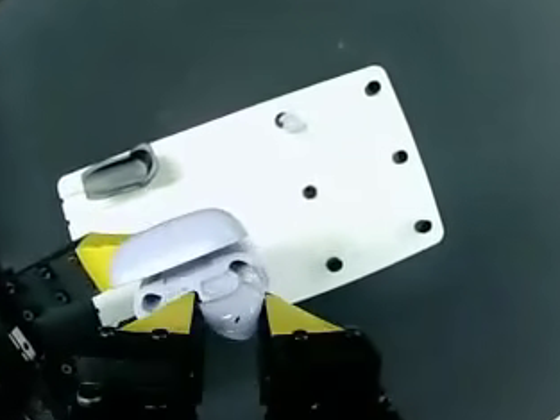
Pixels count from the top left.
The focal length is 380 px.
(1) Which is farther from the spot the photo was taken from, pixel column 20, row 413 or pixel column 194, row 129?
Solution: Pixel column 194, row 129.
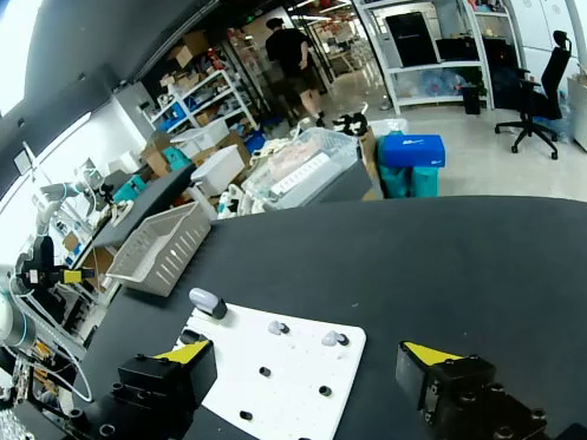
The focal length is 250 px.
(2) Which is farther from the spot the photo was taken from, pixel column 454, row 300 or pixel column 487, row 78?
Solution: Pixel column 487, row 78.
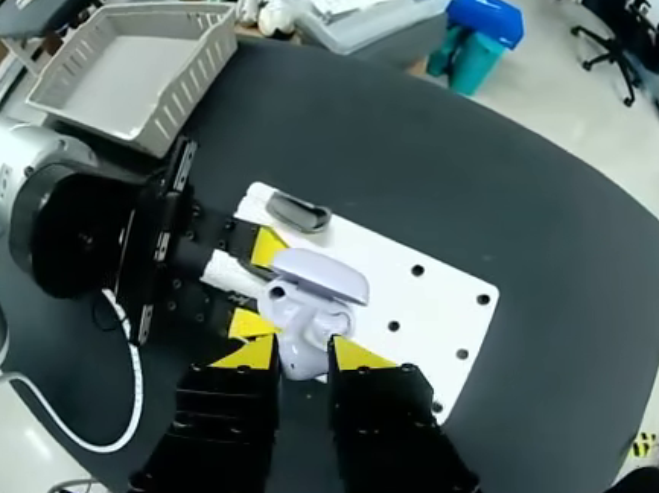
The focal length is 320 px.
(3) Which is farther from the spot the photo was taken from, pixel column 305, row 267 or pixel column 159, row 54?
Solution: Pixel column 159, row 54.
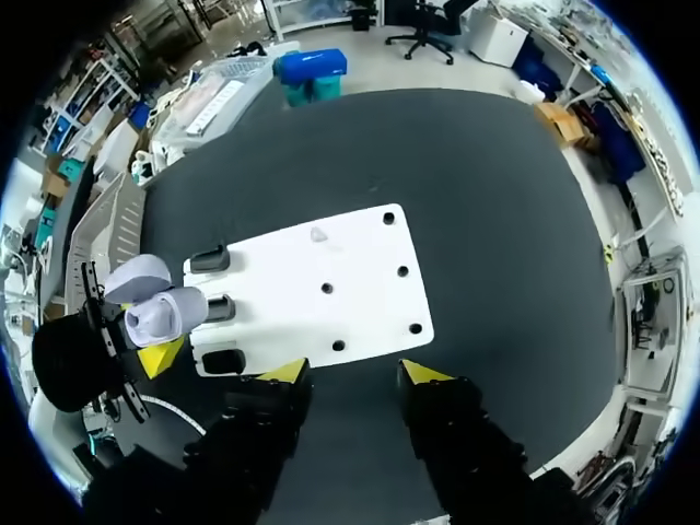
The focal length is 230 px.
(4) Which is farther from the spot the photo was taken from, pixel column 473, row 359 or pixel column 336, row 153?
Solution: Pixel column 336, row 153.
